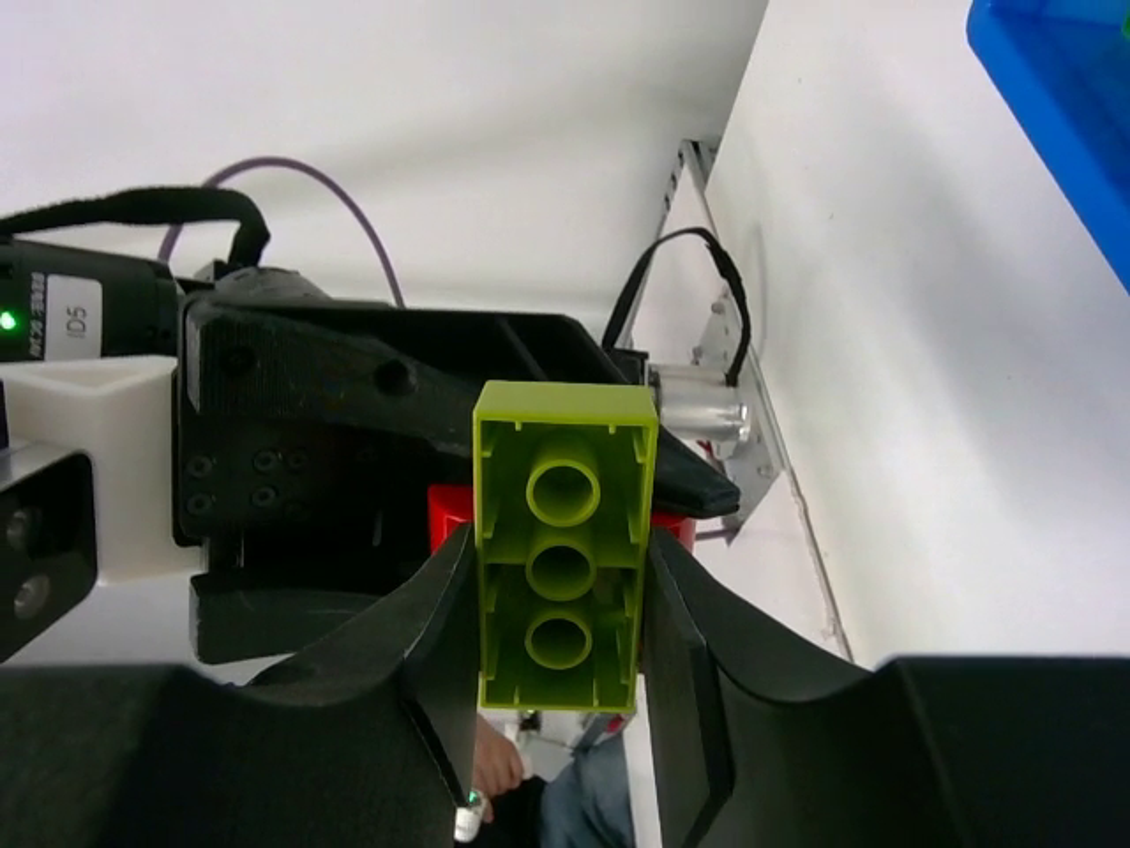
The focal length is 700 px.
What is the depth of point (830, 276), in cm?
47.3
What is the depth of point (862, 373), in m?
0.434
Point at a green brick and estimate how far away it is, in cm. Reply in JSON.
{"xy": [562, 449], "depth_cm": 12.2}
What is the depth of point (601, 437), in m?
0.126
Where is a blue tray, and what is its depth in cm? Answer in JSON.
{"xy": [1053, 53], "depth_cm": 21.1}
